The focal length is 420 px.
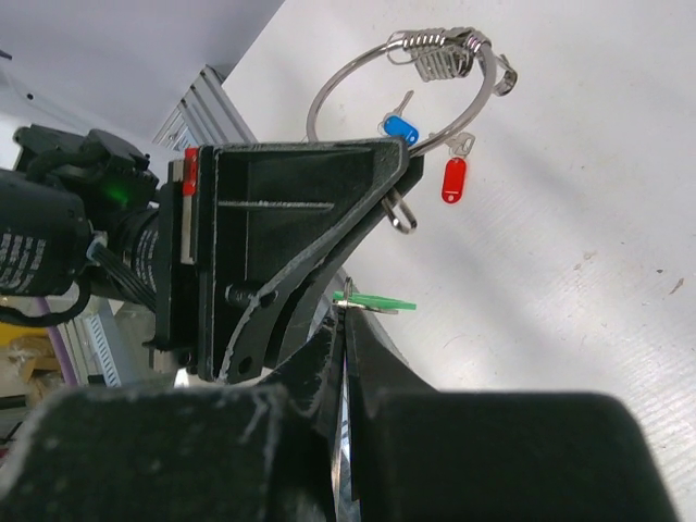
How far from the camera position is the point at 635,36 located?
37.5 centimetres

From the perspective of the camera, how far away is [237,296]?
0.580 feet

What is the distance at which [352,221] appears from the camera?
0.161m

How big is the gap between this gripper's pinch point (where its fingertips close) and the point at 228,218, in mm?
69

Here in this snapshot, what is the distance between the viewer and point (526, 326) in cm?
39.4

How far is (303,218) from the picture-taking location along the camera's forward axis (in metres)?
0.172

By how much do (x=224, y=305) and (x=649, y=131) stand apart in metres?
0.384

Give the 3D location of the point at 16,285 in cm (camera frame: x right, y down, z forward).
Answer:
(-15.2, 1.0, 19.1)

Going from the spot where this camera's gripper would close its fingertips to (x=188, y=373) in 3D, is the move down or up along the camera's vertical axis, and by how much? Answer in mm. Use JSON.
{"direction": "down", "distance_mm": 31}

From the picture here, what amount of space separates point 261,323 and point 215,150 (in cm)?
7.5

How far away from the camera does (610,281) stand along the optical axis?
0.363 meters

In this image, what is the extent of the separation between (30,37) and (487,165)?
0.607m

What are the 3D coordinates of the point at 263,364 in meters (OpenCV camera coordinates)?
(-0.041, 0.049, 0.204)

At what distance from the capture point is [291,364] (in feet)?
0.300

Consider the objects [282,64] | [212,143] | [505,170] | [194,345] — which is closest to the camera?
[194,345]

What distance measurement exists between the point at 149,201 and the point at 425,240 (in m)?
0.279

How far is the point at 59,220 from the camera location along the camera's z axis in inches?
7.79

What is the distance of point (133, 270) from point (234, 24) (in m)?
0.614

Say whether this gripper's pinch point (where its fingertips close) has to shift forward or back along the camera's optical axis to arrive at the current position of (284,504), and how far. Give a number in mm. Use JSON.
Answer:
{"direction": "back", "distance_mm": 114}

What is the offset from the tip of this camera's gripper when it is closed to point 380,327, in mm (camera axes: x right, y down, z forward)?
(35, 54, 325)

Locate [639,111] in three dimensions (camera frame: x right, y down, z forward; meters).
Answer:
(0.254, -0.134, 0.367)

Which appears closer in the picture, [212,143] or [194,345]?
[194,345]

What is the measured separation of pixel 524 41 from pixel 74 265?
447mm

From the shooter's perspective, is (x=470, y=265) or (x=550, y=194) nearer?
(x=550, y=194)

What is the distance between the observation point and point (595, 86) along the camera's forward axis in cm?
38.8

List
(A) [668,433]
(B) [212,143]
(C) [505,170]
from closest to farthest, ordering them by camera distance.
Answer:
(A) [668,433] < (C) [505,170] < (B) [212,143]
